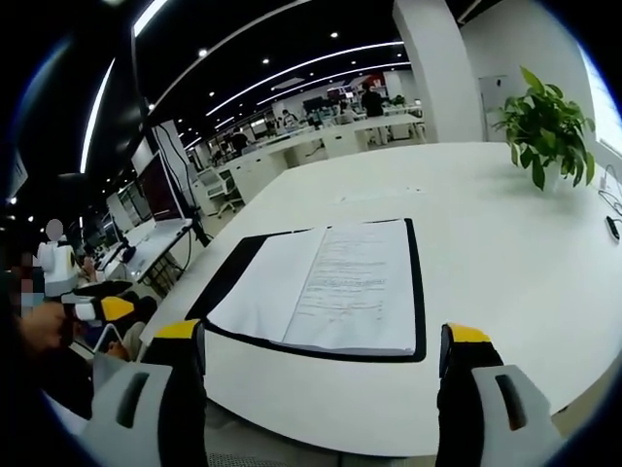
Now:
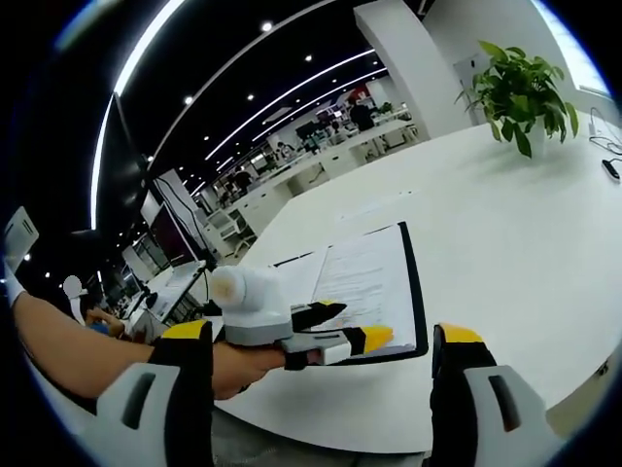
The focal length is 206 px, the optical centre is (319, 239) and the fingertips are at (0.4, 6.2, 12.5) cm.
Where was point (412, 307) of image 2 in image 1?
[414, 310]
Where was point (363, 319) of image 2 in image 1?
[362, 314]
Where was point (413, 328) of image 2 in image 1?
[414, 331]
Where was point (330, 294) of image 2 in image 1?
[326, 280]
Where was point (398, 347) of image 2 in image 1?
[398, 349]
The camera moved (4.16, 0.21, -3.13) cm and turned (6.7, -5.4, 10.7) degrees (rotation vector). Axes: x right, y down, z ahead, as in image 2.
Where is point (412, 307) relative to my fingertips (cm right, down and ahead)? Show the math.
Same point in image 1: (414, 310)
Lens distortion: too large to triangulate
Depth by eye ≈ 25.6 cm
Right of the camera ≈ 13.1 cm
Down from the camera ≈ 9.7 cm
Offset = (right, down, depth) - fingertips = (13.1, 9.7, 25.6) - (0.4, 6.2, 12.5) = (12.7, 3.5, 13.1) cm
Would closing now pinch that exact spot? no
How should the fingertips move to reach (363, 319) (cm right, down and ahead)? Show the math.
Same point in image 1: (362, 314)
Lens distortion: small
With the camera's turn undone = (362, 314) rotated by (-6.7, 5.4, -10.7) degrees = (402, 333)
Shift in x = 402 - 363 = 39 px
Pixels from centre = 402 - 319 = 83 px
Depth = (focal length · move right - pixels from centre · move ahead) / shift = (206 · 4.16 - 83 · (-3.13)) / 39 = (856.96 - (-259.79)) / 39 = 1116.75 / 39 = 28.6 cm
Right of the camera ≈ 6.7 cm
Down from the camera ≈ 12.1 cm
Offset = (right, down, depth) - fingertips = (6.7, 12.1, 28.6) - (0.4, 6.2, 12.5) = (6.3, 5.9, 16.1) cm
Would closing now pinch that exact spot? no
